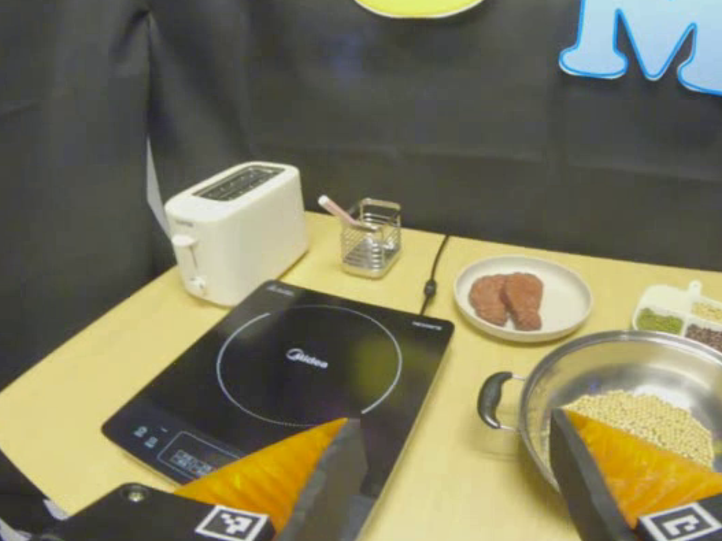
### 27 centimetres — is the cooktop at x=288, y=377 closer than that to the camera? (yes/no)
no

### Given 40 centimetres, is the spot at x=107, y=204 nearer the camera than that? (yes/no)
no

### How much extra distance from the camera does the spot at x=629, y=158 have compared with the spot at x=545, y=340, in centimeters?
~9.2 centimetres

